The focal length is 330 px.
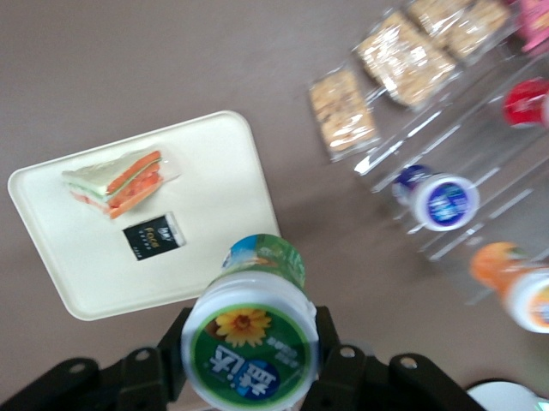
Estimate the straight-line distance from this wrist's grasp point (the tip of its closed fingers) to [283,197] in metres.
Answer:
0.35

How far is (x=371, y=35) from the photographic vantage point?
41.3cm

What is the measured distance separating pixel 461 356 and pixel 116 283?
59.8cm

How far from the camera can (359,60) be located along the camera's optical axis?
1.434ft

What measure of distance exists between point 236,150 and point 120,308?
33.8cm

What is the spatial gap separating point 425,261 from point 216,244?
32.8cm

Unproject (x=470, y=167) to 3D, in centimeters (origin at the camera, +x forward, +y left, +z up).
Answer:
(47.1, -27.6, 5.6)

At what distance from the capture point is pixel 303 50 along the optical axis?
1.442 feet

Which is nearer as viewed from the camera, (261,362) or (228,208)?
(261,362)

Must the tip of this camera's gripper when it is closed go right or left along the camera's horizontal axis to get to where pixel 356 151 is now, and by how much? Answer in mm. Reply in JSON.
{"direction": "right", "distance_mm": 108}

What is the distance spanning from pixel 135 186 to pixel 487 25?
47.5 centimetres

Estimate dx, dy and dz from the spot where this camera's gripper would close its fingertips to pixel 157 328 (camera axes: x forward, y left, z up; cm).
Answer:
(41.2, 19.9, -15.8)

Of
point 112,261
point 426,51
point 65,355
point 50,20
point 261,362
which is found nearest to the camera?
point 261,362

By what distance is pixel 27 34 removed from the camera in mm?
448

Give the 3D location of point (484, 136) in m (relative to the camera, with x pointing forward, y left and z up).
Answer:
(0.458, -0.288, 0.097)

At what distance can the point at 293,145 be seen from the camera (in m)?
0.47

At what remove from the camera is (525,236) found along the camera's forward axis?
497 mm

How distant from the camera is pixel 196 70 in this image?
452mm

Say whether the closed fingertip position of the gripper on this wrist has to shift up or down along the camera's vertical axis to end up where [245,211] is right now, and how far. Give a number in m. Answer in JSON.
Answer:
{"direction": "up", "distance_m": 0.044}

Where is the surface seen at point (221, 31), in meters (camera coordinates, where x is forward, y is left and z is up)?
(0.437, 0.075, 0.233)

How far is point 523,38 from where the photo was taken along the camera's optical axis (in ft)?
1.29

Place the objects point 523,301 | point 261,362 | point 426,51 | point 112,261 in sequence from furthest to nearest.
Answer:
1. point 112,261
2. point 426,51
3. point 523,301
4. point 261,362

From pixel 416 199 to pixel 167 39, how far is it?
1.242ft

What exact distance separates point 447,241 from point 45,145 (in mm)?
625

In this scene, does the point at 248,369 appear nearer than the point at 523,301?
Yes

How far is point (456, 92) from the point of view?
44.3 cm

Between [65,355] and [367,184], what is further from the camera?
[65,355]
